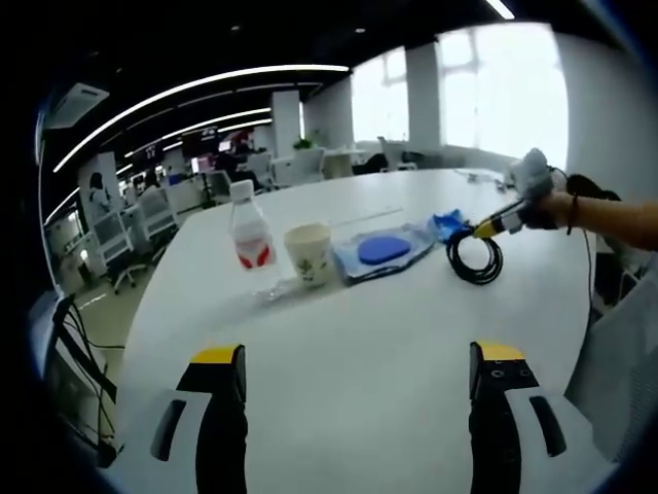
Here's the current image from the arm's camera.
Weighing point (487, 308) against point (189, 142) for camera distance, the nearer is point (487, 308).
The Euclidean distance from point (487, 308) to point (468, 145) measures 2.70 m.
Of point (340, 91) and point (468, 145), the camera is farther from point (340, 91).
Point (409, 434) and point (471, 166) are 2.82 m apart.
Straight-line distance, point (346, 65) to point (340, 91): 0.75 m.
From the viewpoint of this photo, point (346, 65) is 3.27 m away.
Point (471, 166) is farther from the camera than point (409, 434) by 2.09 m.
